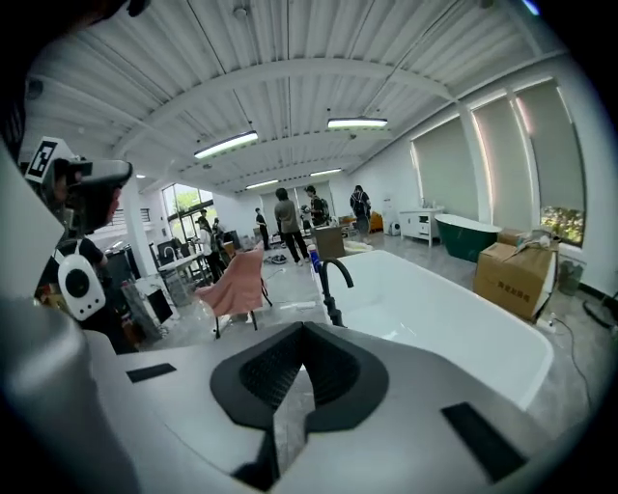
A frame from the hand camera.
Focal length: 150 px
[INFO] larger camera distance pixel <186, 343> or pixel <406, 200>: pixel <406, 200>
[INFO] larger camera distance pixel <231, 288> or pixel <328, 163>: pixel <328, 163>
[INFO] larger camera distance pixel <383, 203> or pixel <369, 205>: pixel <383, 203>
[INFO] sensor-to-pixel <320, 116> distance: 2.22 m
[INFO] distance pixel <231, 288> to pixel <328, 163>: 5.11 m
